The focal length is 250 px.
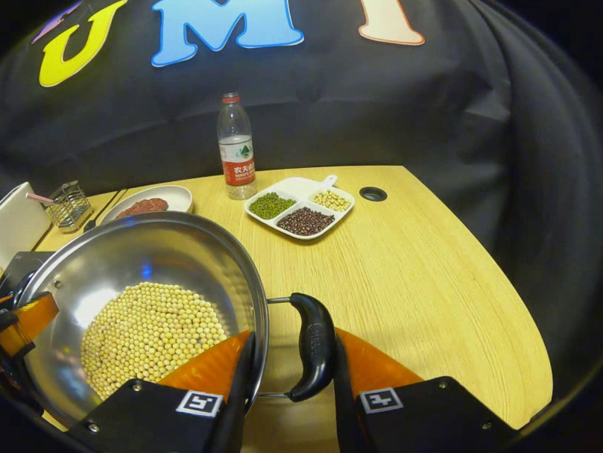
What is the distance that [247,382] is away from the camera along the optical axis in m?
0.083

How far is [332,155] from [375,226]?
0.845ft

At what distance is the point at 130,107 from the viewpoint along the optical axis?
0.392m

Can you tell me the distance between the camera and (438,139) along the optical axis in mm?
488

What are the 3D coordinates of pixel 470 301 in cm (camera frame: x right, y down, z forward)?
(21.8, 10.4, 23.5)

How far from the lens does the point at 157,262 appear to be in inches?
8.65

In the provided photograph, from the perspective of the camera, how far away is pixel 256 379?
0.091m

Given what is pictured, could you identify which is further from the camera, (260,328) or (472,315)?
(472,315)

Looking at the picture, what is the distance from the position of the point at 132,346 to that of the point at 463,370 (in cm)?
32.9

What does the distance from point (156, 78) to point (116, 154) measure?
0.249 meters

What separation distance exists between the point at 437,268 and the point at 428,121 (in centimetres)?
41.0

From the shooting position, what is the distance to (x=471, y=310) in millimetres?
224

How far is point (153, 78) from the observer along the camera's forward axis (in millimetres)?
362

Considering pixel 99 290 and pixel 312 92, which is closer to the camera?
pixel 99 290

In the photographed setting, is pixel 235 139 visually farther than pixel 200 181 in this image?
No

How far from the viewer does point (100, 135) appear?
0.417m

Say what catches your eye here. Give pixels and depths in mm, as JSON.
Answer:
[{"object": "wooden table", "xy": [433, 273], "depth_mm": 280}]

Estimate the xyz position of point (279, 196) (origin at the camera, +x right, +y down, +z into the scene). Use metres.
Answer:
(-0.039, -0.062, 0.431)
